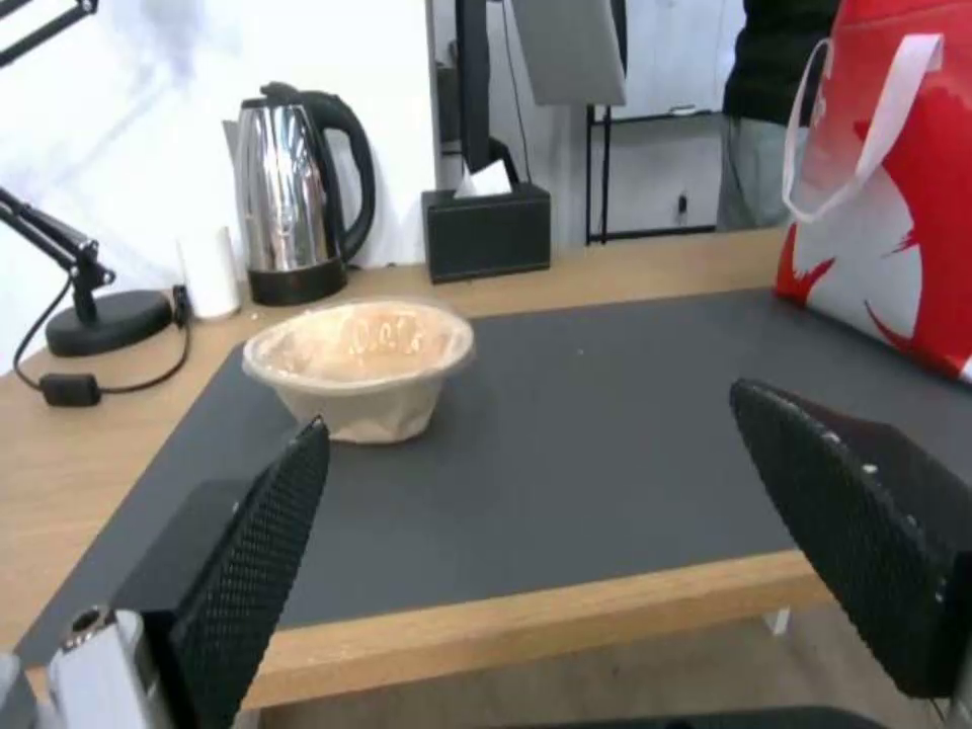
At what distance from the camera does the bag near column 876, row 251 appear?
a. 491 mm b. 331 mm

a.

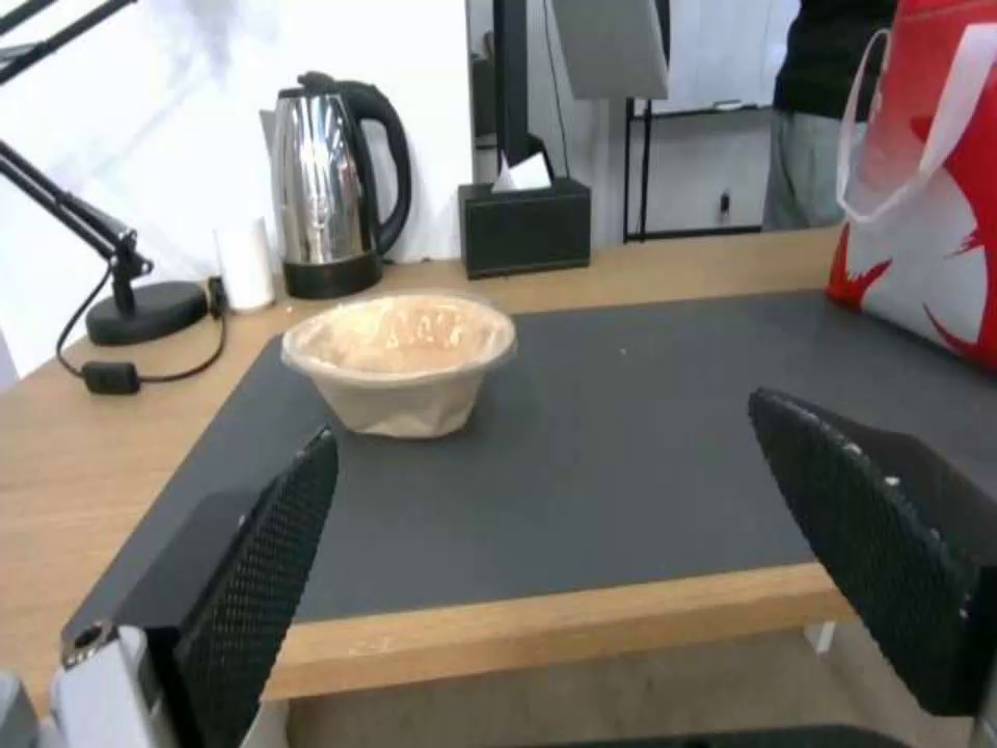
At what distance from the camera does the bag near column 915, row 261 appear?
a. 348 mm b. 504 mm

b.

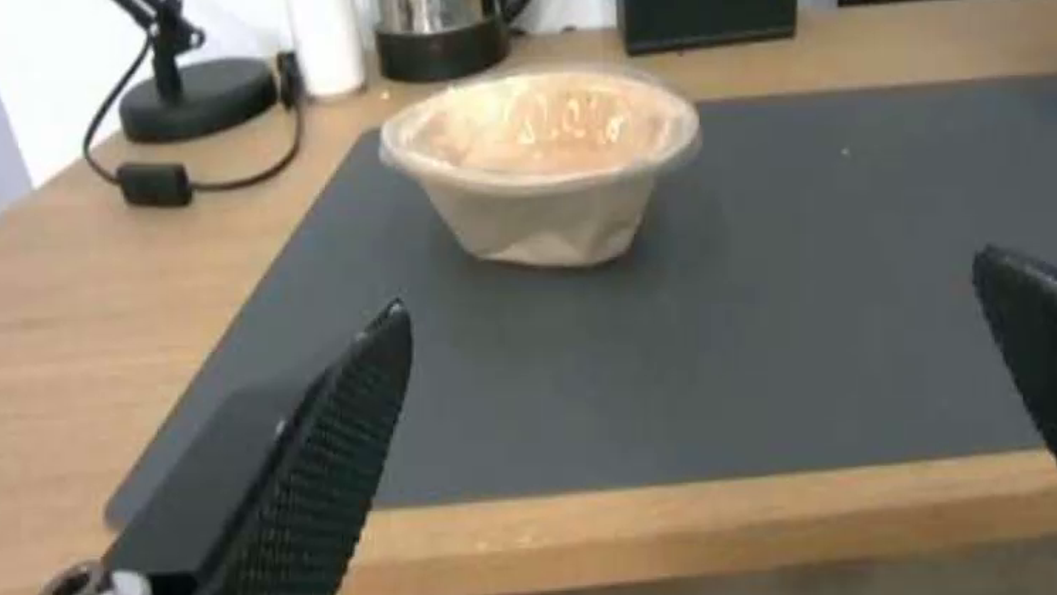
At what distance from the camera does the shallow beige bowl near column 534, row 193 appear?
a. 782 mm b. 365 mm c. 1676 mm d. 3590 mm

b.

